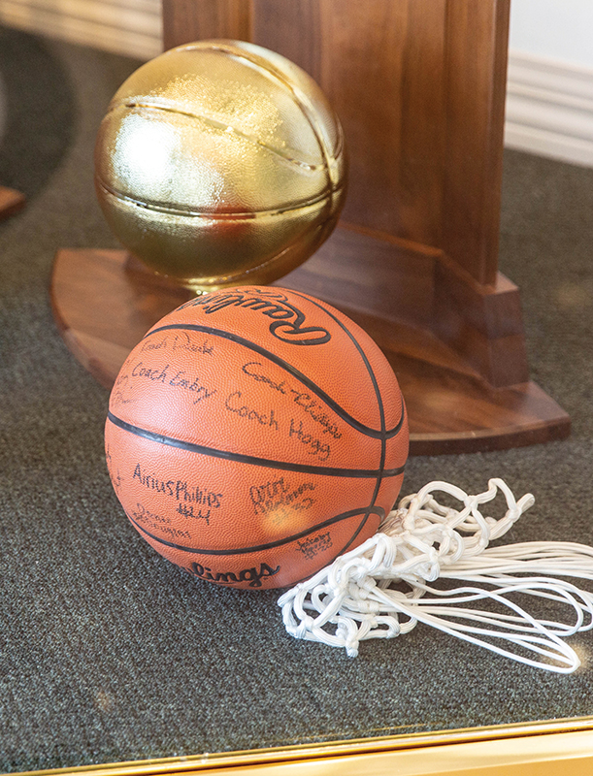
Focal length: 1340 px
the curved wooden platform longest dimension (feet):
2
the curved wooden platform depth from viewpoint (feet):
5
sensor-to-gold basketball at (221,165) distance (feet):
4
